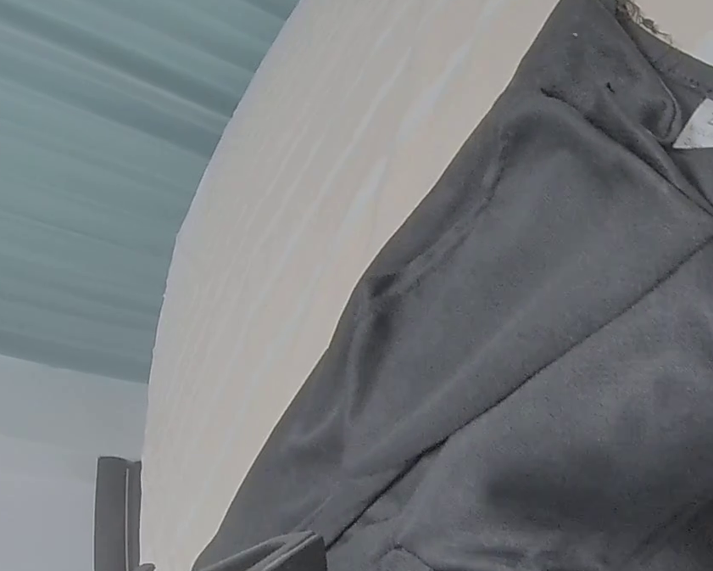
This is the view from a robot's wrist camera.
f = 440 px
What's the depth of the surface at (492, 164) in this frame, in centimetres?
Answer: 17.5 cm
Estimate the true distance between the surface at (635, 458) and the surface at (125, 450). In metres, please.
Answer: 2.747 m
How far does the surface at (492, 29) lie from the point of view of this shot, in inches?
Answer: 8.8 in
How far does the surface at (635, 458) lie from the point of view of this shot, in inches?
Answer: 3.3 in
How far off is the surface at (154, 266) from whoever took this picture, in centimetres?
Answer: 208.5 cm
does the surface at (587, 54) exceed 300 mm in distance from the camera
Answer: No
